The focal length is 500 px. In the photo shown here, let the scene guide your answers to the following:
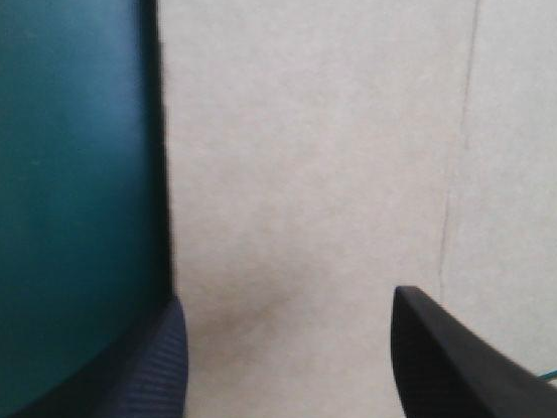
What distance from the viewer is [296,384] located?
0.555ft

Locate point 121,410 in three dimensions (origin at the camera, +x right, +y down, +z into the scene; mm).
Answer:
(-24, 31, 77)

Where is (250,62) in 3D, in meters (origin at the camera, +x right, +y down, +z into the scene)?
(-0.008, -0.039, 0.134)

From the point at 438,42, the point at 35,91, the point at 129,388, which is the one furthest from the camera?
the point at 438,42

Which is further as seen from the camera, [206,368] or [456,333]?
[206,368]

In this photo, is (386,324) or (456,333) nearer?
(456,333)

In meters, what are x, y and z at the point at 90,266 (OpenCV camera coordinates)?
(-0.049, 0.015, 0.133)

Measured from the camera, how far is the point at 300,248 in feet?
0.510

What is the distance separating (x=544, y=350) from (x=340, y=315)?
0.105 metres

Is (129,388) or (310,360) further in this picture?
(310,360)

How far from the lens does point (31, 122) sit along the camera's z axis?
11.9 centimetres

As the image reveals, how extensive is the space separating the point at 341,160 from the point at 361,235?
0.088 feet

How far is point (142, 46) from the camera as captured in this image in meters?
0.123

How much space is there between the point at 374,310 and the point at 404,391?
63 millimetres

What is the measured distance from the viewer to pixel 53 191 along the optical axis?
4.91 inches

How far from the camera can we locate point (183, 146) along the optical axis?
0.133 meters

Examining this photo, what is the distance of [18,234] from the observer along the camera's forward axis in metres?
0.125

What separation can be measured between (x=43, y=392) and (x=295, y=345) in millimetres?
74

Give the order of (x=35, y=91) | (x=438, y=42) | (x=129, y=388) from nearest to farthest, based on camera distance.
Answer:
1. (x=129, y=388)
2. (x=35, y=91)
3. (x=438, y=42)

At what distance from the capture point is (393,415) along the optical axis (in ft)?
0.622

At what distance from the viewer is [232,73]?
132 millimetres

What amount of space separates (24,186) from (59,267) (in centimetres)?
2.2
